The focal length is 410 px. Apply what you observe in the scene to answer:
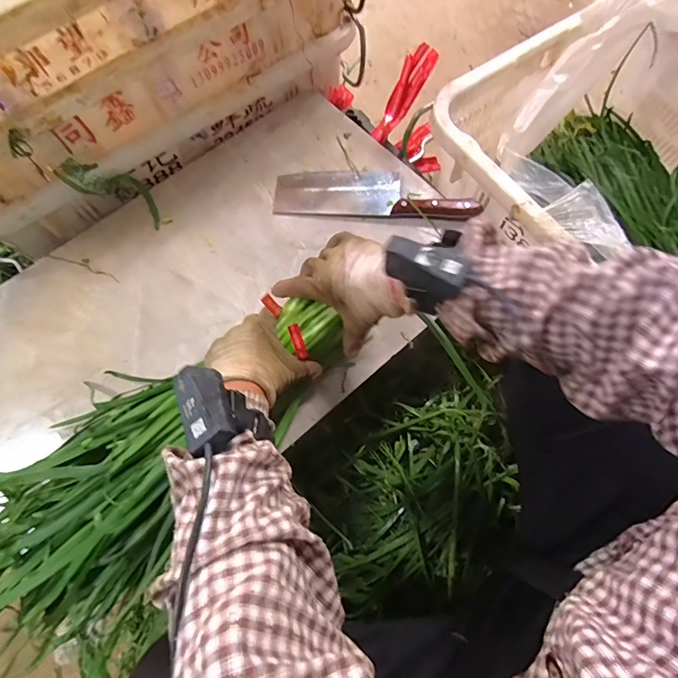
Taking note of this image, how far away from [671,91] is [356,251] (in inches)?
26.30

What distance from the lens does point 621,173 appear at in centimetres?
72.2

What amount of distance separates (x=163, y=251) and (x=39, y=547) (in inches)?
14.42

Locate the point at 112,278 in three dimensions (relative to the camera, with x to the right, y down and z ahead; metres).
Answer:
(-0.305, -0.082, 0.549)

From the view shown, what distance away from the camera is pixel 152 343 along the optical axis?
1.702ft

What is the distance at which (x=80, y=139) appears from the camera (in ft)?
1.733

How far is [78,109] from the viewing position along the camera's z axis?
18.65 inches

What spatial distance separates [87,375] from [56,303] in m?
0.114

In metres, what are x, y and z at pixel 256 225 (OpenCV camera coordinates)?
(-0.116, -0.161, 0.576)

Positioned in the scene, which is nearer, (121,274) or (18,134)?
(18,134)

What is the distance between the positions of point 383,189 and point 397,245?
0.286 meters

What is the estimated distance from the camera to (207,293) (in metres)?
0.539

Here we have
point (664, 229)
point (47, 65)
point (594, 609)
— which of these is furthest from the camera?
point (664, 229)

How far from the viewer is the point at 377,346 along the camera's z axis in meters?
0.515

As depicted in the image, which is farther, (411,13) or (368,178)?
(411,13)

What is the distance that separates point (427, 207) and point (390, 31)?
0.991m

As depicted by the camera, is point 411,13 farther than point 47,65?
Yes

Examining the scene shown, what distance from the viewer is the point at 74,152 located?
0.535 m

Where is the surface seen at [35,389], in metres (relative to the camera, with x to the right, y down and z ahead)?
(-0.373, 0.062, 0.501)

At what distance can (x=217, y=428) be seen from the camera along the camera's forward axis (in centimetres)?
27.7

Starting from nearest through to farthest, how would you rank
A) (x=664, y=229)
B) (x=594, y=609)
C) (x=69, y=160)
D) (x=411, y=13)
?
(x=594, y=609), (x=69, y=160), (x=664, y=229), (x=411, y=13)

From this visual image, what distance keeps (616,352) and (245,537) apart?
29.3 cm

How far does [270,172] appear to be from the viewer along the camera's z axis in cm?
61.0
